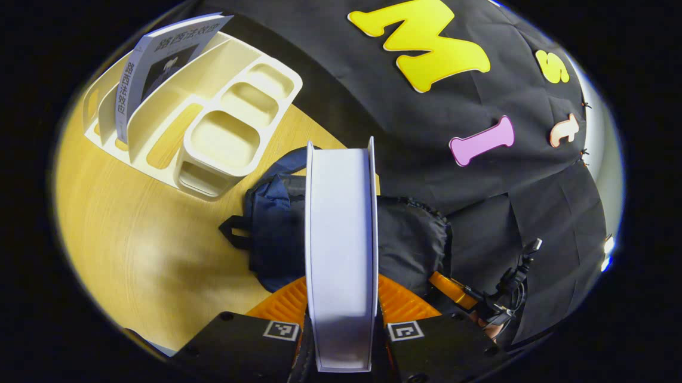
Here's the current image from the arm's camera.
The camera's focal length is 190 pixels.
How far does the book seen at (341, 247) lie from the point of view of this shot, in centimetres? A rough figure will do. The depth is 11 centimetres.
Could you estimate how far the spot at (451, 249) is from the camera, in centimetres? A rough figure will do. I'd estimate 29 centimetres.
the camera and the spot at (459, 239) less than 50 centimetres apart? no
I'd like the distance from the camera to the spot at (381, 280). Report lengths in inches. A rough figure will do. 5 inches from the camera.
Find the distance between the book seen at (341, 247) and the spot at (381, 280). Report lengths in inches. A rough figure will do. Just about 2 inches.
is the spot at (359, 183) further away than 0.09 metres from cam yes
